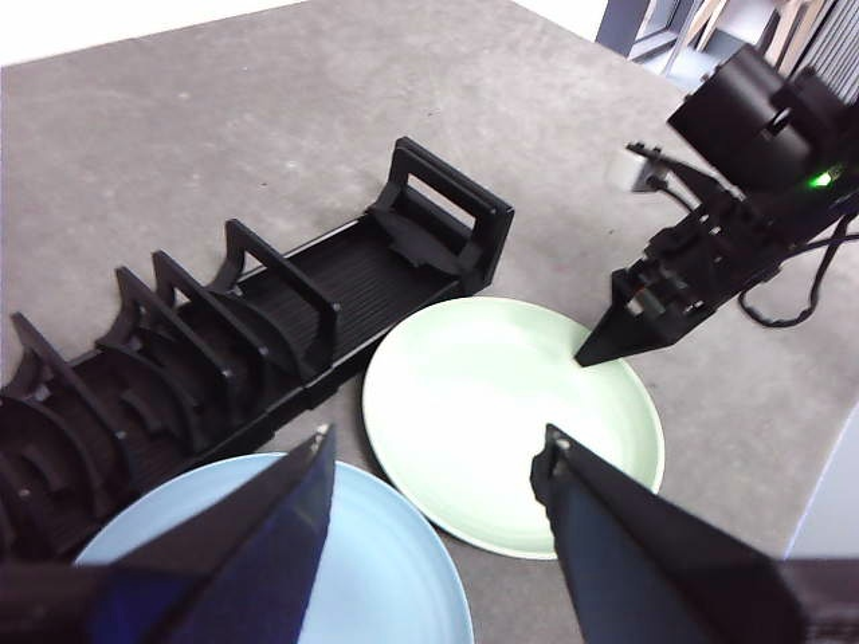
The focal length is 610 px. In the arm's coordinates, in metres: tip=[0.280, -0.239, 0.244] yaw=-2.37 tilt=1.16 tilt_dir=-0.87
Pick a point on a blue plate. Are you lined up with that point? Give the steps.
Blue plate: pixel (363, 565)
Going straight down, the gripper lands: below the image
Gap right in the image ≈ -0.011 m
Gap up in the image ≈ 0.069 m
Image right, in the arm's axes = (cos(yaw), sin(yaw)) = (cos(-2.37), sin(-2.37)) = (-0.717, -0.697)
Image up, in the arm's axes = (-sin(yaw), cos(yaw)) = (0.697, -0.717)
Move = gap right × image right + gap up × image up = -0.011 × (-0.717, -0.697) + 0.069 × (0.697, -0.717) = (0.056, -0.042) m
New position = tip + move = (0.280, -0.239) + (0.056, -0.042) = (0.336, -0.281) m
Distance to move = √(0.056² + (-0.042)²) = 0.070 m
Lined up (within 0.02 m)? 0.070 ≥ 0.02, so no
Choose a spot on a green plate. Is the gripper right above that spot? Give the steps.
Green plate: pixel (509, 401)
Going straight down, the gripper lands: below the image
Gap right in the image ≈ 0.082 m
Gap up in the image ≈ 0.192 m
Image right, in the arm's axes = (cos(yaw), sin(yaw)) = (cos(-2.37), sin(-2.37)) = (-0.717, -0.697)
Image up, in the arm's axes = (-sin(yaw), cos(yaw)) = (0.697, -0.717)
Move = gap right × image right + gap up × image up = 0.082 × (-0.717, -0.697) + 0.192 × (0.697, -0.717) = (0.075, -0.195) m
New position = tip + move = (0.280, -0.239) + (0.075, -0.195) = (0.355, -0.434) m
Distance to move = √(0.075² + (-0.195)²) = 0.209 m
Lined up (within 0.02 m)? 0.209 ≥ 0.02, so no
